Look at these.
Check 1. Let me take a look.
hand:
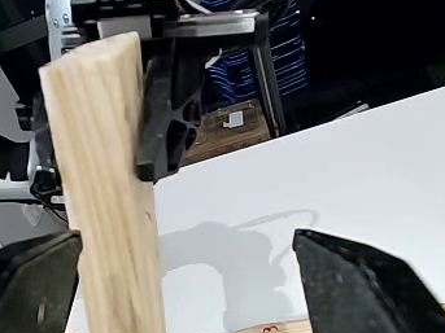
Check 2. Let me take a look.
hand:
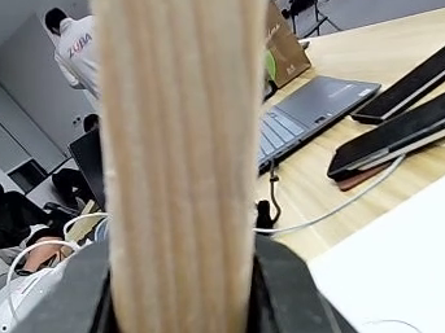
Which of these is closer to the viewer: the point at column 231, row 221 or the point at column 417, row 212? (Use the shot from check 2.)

The point at column 231, row 221

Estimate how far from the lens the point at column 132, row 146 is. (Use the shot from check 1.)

0.137 m

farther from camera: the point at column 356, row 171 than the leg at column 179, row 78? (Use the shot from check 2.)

Yep

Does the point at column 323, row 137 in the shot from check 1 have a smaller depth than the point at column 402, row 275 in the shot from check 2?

Nope

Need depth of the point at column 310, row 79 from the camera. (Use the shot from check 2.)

0.968 m

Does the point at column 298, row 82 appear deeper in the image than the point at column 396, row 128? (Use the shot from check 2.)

Yep

